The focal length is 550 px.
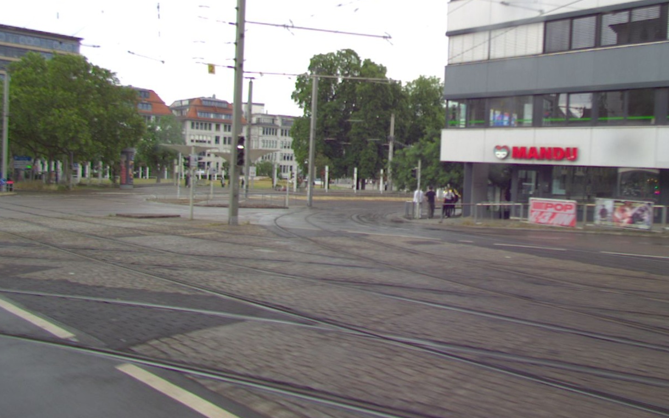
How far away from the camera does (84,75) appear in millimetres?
63497

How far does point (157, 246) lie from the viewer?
1312 centimetres

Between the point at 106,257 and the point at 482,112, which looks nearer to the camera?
the point at 106,257

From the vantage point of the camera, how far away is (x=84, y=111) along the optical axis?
203 feet

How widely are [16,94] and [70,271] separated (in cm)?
5809

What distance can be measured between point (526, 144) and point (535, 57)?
12.1 ft

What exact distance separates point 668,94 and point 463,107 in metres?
9.08

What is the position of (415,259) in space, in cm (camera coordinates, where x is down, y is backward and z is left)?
(93, -1031, -156)

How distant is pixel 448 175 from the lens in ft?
104

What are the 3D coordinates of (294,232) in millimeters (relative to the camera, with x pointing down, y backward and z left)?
(709, -17493, 1177)

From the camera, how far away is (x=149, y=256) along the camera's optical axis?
36.1 feet

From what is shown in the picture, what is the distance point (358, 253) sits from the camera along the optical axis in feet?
37.7

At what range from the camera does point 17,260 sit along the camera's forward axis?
36.1ft

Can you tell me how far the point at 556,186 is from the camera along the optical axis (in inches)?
933

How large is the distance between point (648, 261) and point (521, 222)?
10767mm

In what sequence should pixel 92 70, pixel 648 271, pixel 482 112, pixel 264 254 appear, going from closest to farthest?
pixel 648 271, pixel 264 254, pixel 482 112, pixel 92 70

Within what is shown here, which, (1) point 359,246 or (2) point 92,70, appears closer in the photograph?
(1) point 359,246

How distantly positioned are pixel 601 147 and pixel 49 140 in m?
58.3

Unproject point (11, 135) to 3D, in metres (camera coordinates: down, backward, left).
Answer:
(-7.89, -63.10, 34.60)

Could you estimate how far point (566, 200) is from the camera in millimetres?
18807

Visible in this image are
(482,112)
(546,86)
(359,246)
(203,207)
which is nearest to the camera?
(359,246)

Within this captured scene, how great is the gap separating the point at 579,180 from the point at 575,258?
18.6 metres

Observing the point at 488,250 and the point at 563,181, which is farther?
the point at 563,181
